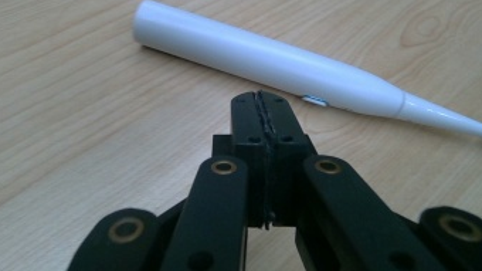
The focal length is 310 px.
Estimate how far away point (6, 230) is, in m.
0.128
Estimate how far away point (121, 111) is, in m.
0.160
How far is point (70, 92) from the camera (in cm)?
16.1
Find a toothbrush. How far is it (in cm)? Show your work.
Location: (264, 61)
Edge pixels: (321, 104), (335, 60)
Size in pixels = sqrt((335 - 321)^2 + (104 - 60)^2) = 46 px
True size ≈ 2.5 cm
Depth = focal length * true size / size in pixels = 310 * 2.5 / 46 = 16.8 cm
